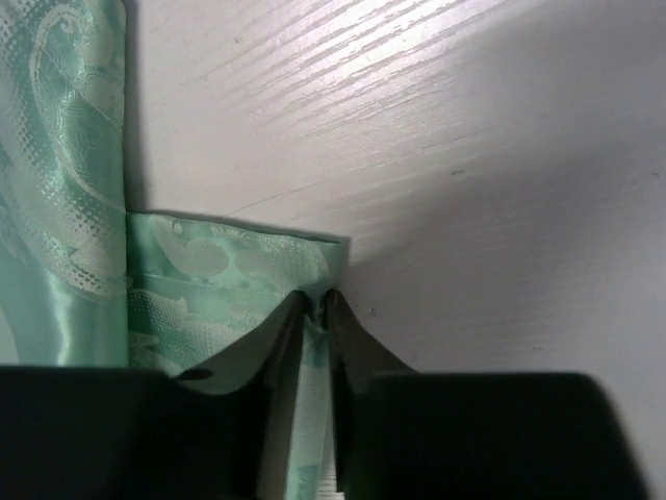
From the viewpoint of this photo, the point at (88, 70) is 12.2 centimetres away.
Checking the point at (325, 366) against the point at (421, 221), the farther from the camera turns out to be the point at (325, 366).
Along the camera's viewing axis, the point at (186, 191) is 14.7 centimetres out.
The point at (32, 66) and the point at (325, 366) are 13.8 centimetres apart.
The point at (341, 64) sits 11.2 centimetres from the camera.
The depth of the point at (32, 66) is 12.5 centimetres.
